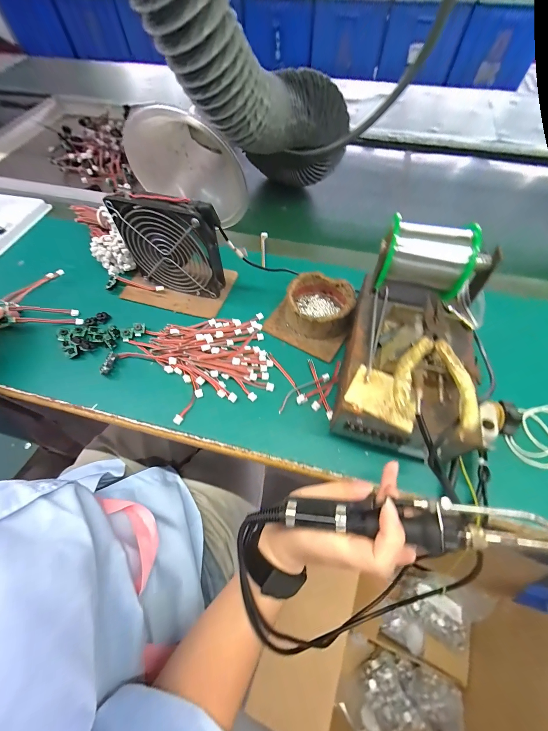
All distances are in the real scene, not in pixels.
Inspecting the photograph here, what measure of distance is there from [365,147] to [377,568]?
779 mm

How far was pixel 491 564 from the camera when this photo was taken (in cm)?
58.7

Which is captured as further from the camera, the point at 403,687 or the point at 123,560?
the point at 403,687

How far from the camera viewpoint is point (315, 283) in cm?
37.0

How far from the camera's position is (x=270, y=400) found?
0.31m

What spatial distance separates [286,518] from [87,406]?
249 mm

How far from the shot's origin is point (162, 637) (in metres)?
0.27

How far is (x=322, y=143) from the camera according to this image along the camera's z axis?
0.42m

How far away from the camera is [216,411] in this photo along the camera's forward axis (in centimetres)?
30.3

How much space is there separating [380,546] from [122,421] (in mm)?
270

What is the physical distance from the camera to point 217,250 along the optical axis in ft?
1.09

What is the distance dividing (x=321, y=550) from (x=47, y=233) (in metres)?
0.63

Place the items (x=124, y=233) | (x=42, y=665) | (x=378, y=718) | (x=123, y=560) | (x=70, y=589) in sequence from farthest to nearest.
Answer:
1. (x=378, y=718)
2. (x=124, y=233)
3. (x=123, y=560)
4. (x=70, y=589)
5. (x=42, y=665)

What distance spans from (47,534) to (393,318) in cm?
36.1

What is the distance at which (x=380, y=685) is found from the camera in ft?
2.17

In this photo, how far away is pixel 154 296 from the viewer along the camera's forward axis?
0.39 meters

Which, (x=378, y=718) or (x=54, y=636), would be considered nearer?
(x=54, y=636)

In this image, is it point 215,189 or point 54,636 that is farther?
point 215,189

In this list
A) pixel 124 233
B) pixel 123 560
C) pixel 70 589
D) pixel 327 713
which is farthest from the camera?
pixel 327 713

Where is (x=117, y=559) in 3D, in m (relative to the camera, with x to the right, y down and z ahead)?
(-0.160, 0.198, 0.281)

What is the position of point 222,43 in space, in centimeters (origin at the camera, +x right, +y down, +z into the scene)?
(-5.3, -33.0, 28.2)

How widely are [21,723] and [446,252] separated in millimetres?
422

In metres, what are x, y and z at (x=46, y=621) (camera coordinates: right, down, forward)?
(-0.144, 0.162, 0.173)
